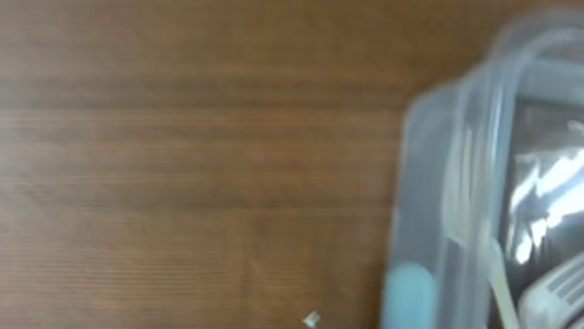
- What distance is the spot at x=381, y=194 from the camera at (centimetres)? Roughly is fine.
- Somewhere near 25 centimetres.
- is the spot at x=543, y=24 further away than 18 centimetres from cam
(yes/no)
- yes
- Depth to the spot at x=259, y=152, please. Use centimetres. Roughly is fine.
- It's 24 centimetres away.
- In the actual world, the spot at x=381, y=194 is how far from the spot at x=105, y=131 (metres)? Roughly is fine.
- Close to 0.12 metres.
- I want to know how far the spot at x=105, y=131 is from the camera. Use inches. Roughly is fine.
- It's 9 inches away.
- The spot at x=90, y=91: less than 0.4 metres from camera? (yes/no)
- yes
